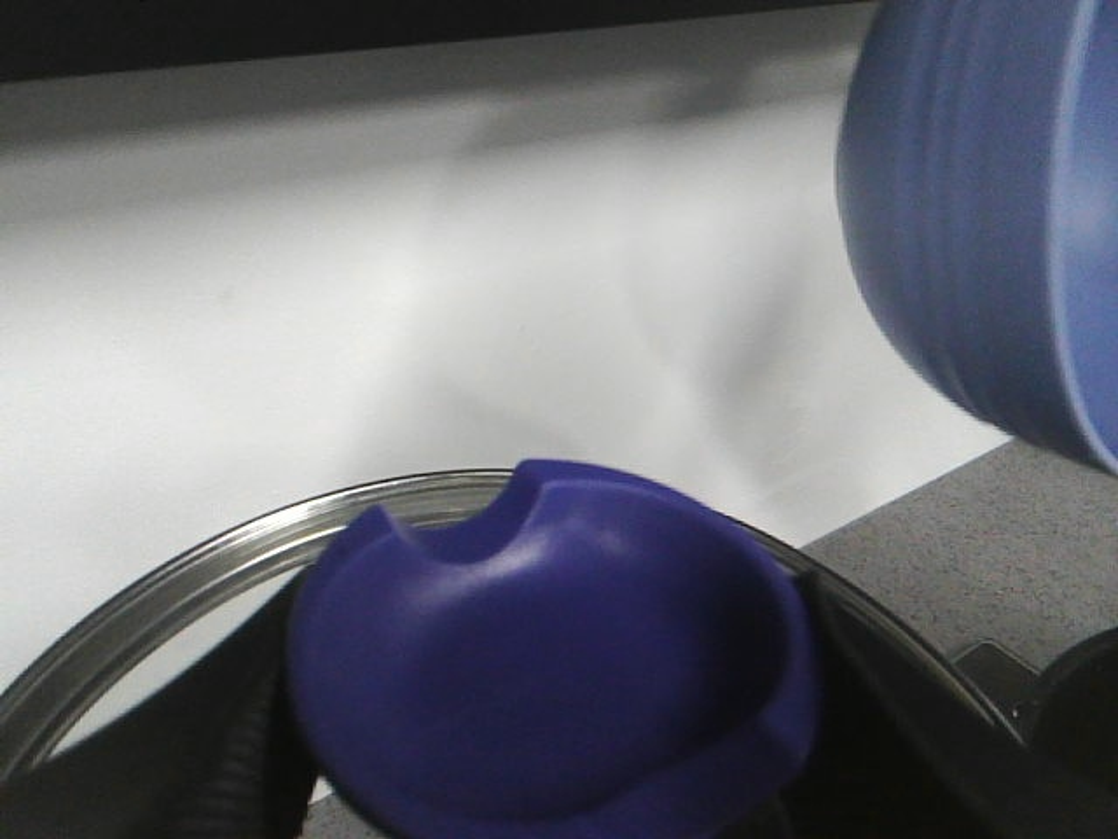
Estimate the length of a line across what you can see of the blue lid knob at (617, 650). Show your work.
Real size ≈ 5.8 cm
Endpoints: (289, 650), (811, 650)
Apparent size = 811 - 289 = 522 px
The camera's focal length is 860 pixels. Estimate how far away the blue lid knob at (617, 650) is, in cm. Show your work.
Depth = focal length · real size / apparent size = 860 · 5.8 / 522 = 9.6 cm
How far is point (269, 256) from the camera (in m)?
0.258
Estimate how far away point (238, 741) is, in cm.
7.9
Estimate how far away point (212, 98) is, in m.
0.232
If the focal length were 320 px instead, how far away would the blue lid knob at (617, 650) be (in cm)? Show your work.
Depth = focal length · real size / apparent size = 320 · 5.8 / 522 = 3.6 cm
